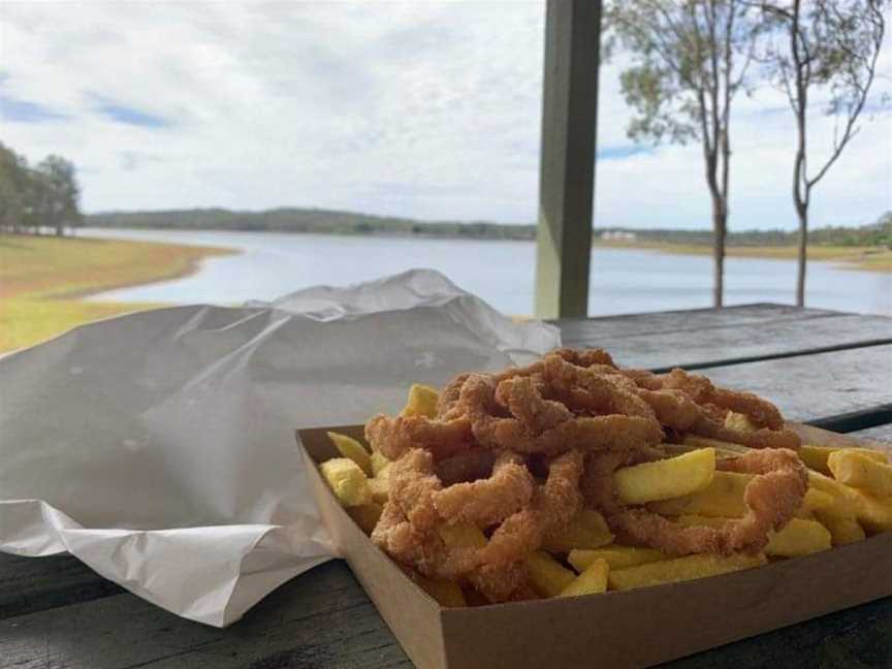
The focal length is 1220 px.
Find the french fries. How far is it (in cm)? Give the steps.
Pixel: (681, 570)
Opposite edges: (607, 580), (764, 558)
Apparent size = sqrt((764 - 607)**2 + (580 - 558)**2) = 159 px
Physical size ~ 6.0 cm
Depth = focal length * physical size / apparent size = 1220 * 6.0 / 159 = 46.0 cm
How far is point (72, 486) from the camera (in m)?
0.563
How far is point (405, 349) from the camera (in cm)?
67.4
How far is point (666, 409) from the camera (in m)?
0.509
